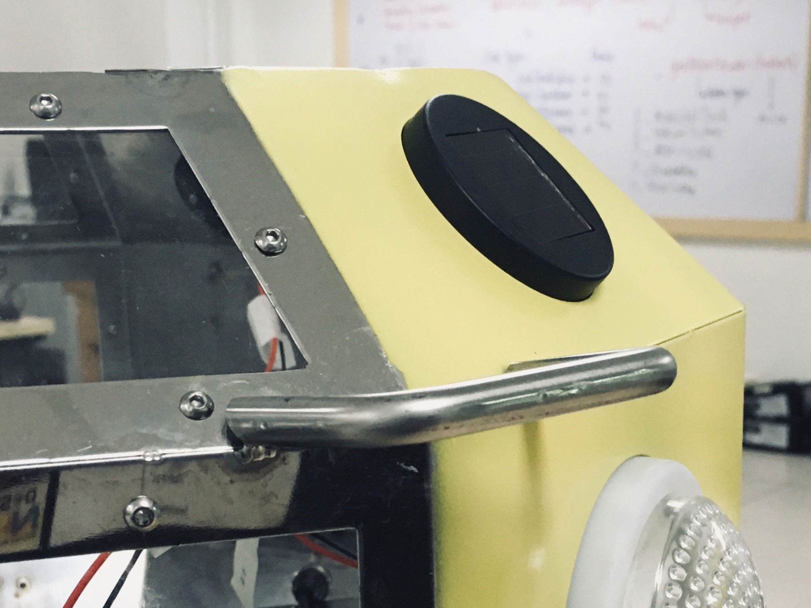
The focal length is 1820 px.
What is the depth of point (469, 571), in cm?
65.5
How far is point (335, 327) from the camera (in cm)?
66.7
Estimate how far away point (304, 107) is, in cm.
75.6
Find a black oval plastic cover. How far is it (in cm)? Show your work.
Location: (508, 197)
Endpoints: (418, 110), (598, 284)
Size in pixels = √((598 - 418)² + (284 - 110)²) = 250 px
Physical size ≈ 10.4 cm
Distance from the camera = focal length × physical size / size in pixels = 1820 × 10.4 / 250 = 75.7 cm
